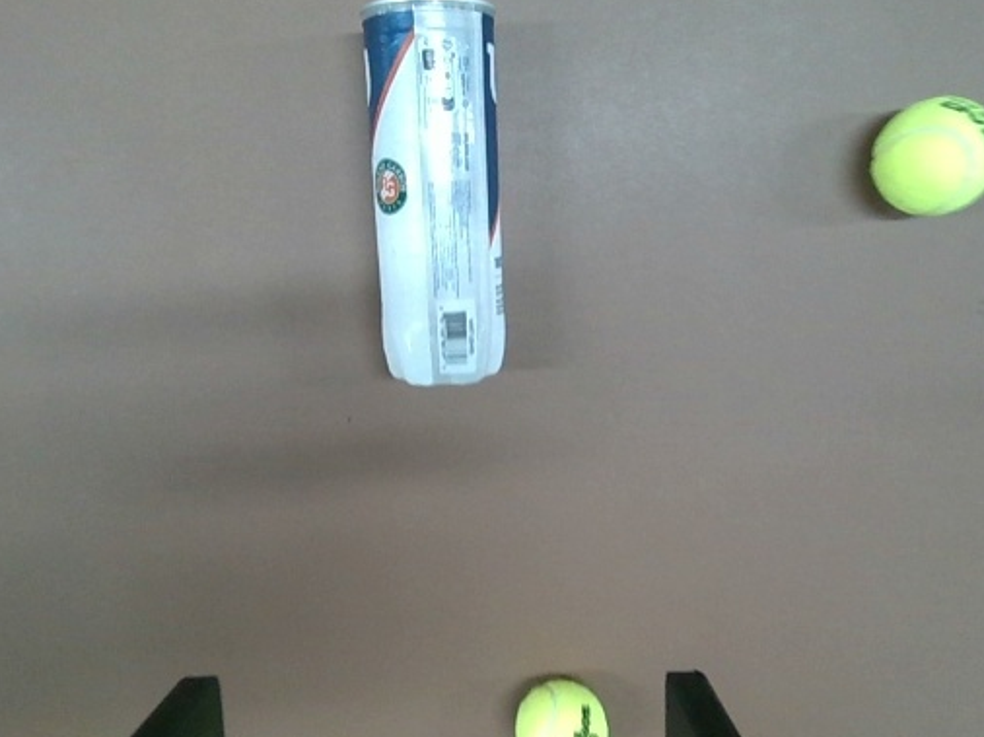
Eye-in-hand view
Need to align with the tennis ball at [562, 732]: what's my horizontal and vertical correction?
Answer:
Right by 6.2 centimetres; down by 20.7 centimetres
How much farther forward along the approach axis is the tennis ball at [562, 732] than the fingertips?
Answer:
34.2 centimetres
